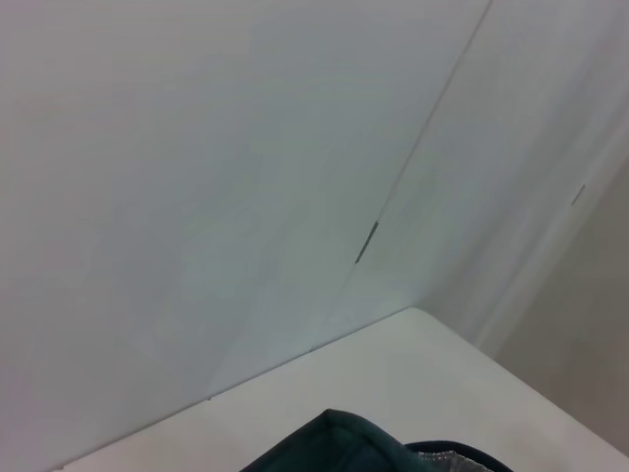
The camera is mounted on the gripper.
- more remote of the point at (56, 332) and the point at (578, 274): point at (578, 274)
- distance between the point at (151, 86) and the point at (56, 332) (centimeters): 13.6
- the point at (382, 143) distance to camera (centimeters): 49.2
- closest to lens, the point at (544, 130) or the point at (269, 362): point at (269, 362)
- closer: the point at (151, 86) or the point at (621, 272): point at (151, 86)
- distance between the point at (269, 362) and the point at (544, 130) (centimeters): 45.9
